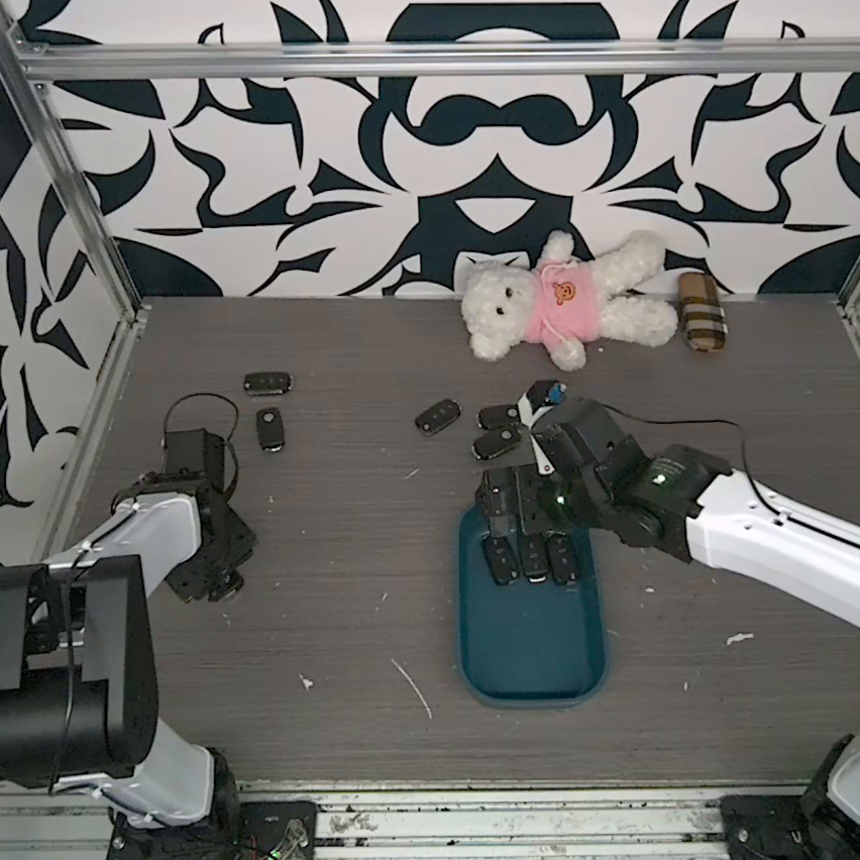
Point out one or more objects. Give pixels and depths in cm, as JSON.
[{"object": "teal plastic storage tray", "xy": [541, 645], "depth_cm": 87.5}, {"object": "brown plaid cylinder toy", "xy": [705, 320], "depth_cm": 115.6}, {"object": "white teddy bear pink shirt", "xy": [562, 303], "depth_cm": 111.7}, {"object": "black key fob tilted", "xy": [435, 417], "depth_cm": 106.3}]
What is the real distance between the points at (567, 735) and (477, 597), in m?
0.180
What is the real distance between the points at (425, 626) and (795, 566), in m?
0.497
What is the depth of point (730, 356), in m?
1.166
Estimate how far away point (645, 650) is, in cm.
87.7
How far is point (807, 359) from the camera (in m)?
1.175
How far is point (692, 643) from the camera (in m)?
0.890
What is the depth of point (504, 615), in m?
0.902
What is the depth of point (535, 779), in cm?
79.8
